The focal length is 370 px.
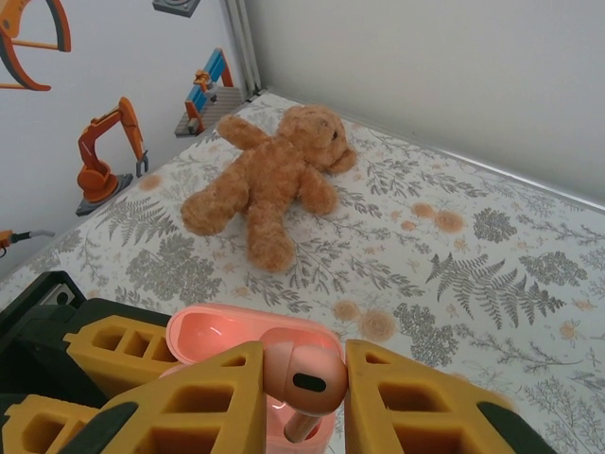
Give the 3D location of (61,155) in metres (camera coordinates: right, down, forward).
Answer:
(-0.409, -0.119, 0.625)

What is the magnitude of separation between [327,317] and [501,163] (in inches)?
16.27

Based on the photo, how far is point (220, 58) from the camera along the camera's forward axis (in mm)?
788

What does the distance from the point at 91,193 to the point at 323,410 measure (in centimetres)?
73.8

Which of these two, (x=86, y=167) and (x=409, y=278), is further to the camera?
(x=86, y=167)

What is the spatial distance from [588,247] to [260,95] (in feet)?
2.244

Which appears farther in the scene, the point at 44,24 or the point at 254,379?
the point at 44,24

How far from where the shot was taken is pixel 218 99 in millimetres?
835

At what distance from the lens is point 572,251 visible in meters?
0.481

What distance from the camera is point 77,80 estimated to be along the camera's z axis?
59.4 cm

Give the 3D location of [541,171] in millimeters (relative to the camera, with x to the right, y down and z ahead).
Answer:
(382, -88, 594)

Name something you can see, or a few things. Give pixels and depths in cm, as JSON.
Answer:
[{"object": "open case", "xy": [236, 334], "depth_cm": 12.8}]

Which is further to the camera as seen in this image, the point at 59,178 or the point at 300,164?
the point at 59,178

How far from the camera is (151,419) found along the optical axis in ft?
0.198

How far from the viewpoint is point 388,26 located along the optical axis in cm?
60.7

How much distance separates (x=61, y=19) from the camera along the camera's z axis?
54.3cm

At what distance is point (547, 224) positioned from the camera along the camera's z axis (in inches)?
20.16

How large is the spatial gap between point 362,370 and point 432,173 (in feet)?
1.877
